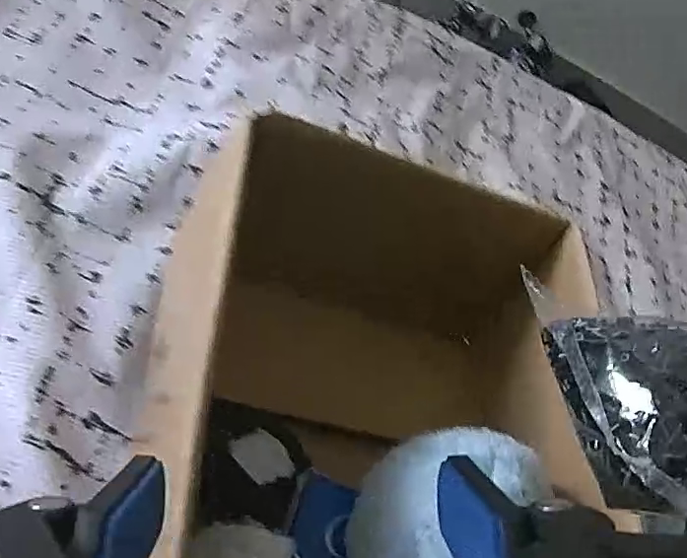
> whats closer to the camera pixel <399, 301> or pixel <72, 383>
Pixel <72, 383>, by the look of it.
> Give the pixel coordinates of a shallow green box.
I can't tell, because I don't see any shallow green box.
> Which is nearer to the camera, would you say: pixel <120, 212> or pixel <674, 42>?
Closer: pixel <120, 212>
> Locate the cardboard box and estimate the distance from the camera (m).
<393, 270>, 0.33 meters
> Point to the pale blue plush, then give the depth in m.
<413, 546>, 0.21 meters
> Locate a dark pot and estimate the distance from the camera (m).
I'd need a view that shows the dark pot, and this one doesn't.
